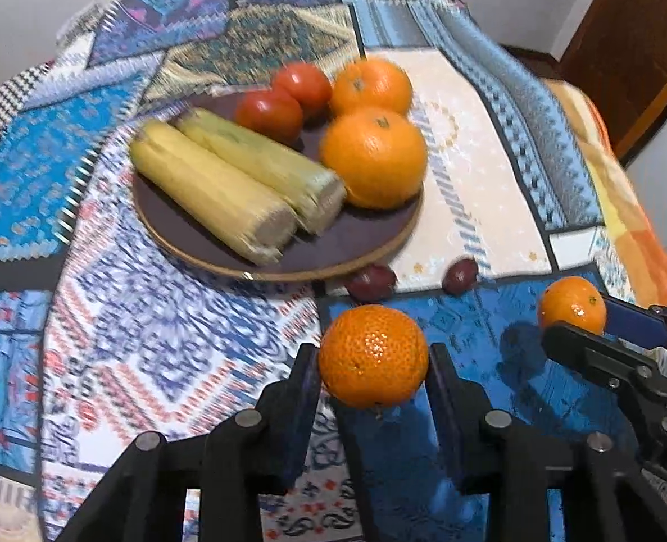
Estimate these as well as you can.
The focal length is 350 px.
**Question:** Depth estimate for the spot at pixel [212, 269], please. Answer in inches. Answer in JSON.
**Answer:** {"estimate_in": 6}

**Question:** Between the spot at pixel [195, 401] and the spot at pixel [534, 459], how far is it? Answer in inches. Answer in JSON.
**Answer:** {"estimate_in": 5}

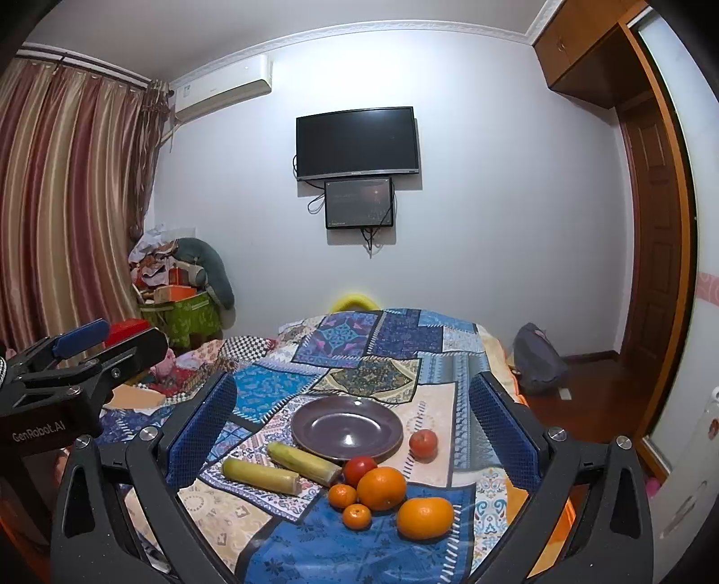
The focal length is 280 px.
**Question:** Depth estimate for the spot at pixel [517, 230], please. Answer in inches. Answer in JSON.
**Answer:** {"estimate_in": 57}

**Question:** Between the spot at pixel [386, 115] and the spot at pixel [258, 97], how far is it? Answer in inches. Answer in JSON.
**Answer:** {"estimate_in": 38}

